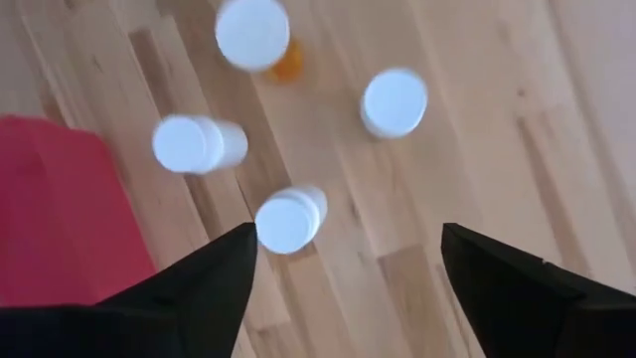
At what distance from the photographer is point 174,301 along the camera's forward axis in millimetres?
60

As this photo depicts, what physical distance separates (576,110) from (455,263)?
8.45 inches

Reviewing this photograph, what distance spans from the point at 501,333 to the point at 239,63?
18.7 centimetres

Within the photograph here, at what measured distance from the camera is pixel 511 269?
73mm

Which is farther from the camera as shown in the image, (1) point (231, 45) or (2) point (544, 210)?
(2) point (544, 210)

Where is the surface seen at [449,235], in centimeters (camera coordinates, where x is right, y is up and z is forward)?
(4.0, -1.7, 10.1)

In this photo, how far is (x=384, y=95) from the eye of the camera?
0.183 metres

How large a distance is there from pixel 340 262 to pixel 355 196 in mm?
57

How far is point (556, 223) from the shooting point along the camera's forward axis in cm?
24.4

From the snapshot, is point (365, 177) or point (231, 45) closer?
point (231, 45)

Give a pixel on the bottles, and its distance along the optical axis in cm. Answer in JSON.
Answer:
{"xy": [288, 219], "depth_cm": 19.8}

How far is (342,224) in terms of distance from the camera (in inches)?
10.48

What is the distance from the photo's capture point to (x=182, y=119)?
0.201 metres

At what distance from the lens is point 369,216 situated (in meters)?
0.263

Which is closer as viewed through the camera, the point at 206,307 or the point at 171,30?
the point at 206,307

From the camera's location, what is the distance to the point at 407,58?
247 millimetres

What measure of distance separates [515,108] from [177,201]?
0.284m

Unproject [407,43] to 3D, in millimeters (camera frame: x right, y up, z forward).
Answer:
(66, 103, 245)
